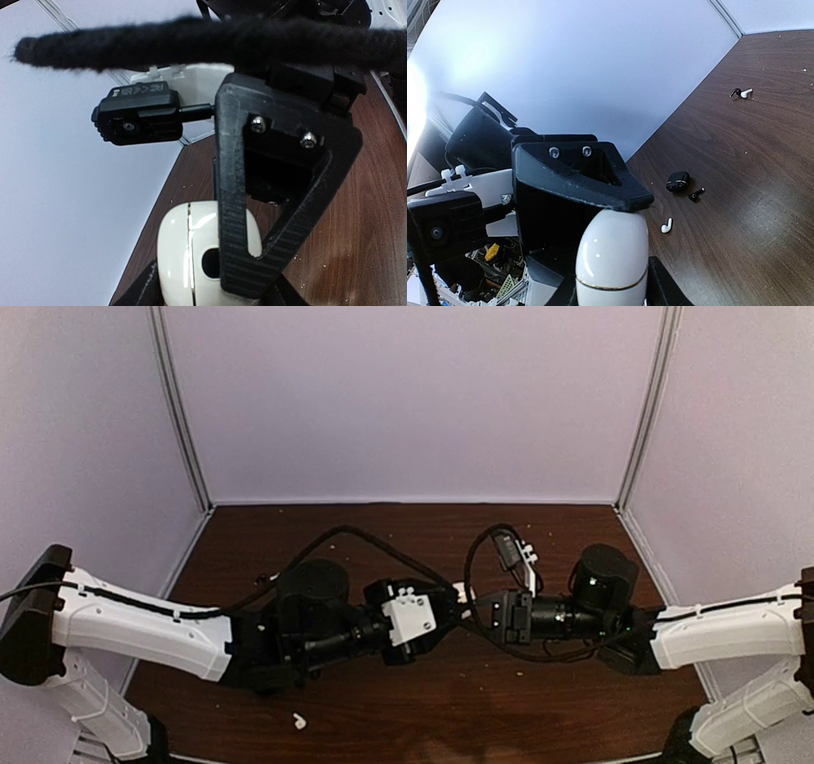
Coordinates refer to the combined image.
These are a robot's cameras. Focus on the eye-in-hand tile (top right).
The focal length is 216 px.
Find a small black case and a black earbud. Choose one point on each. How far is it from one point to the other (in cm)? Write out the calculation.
Small black case: pixel (678, 181), depth ≈ 41.6 cm
Black earbud: pixel (696, 193), depth ≈ 38.1 cm
Gap across the image ≈ 3.2 cm
Depth gap = 41.6 - 38.1 = 3.5 cm
Total distance = √(gap across the image² + depth gap²) = √(3.2² + 3.5²) = 4.7 cm
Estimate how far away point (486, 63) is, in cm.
58.9
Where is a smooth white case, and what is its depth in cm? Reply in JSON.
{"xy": [611, 242], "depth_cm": 6.4}
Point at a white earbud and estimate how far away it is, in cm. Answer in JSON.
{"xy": [665, 227], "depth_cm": 38.1}
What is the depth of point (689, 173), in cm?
44.1
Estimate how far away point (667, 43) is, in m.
0.646
